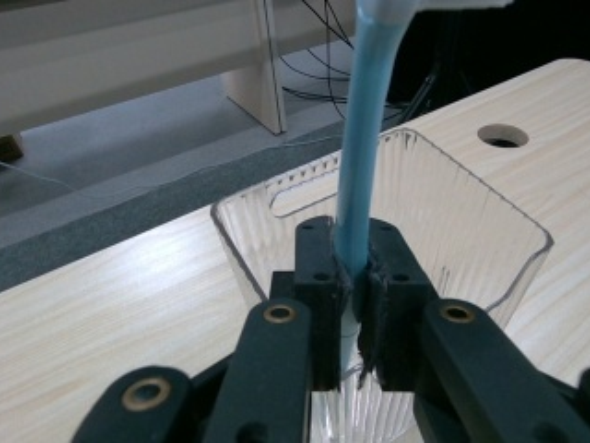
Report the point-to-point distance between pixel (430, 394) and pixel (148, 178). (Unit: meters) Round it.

1.7 metres

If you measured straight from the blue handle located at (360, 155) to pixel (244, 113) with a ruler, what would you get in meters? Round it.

2.0 metres

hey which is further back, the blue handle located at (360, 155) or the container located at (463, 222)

The container

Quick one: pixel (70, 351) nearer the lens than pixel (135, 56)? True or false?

True

